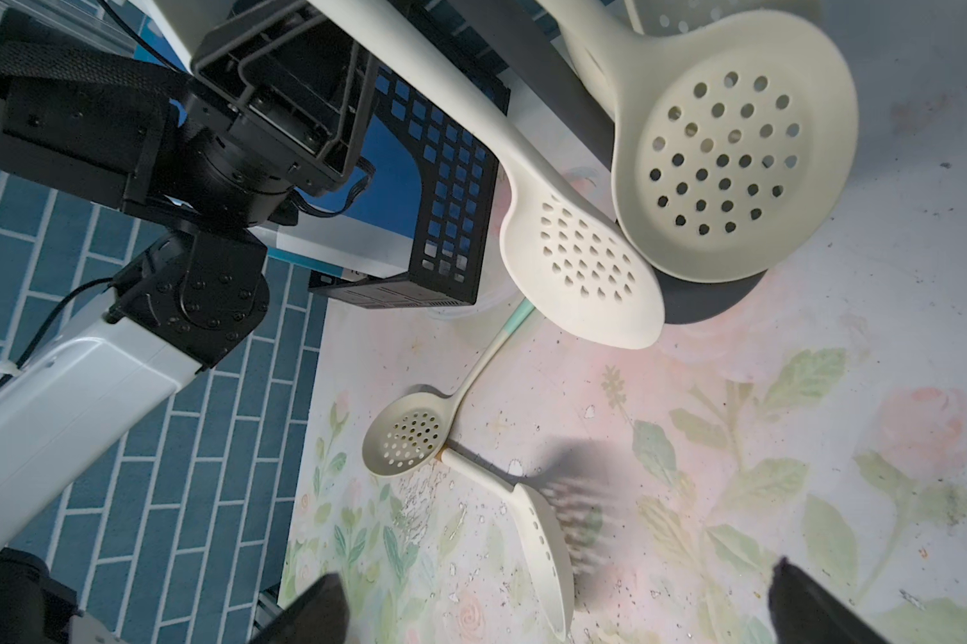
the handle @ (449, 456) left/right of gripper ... left
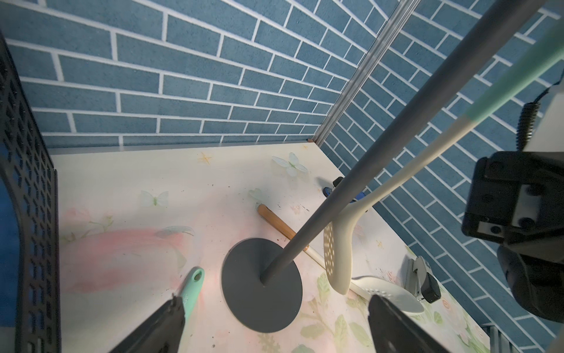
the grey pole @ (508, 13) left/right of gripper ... right
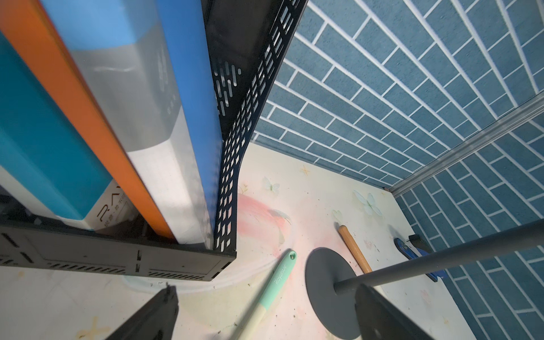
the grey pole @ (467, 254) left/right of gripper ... right
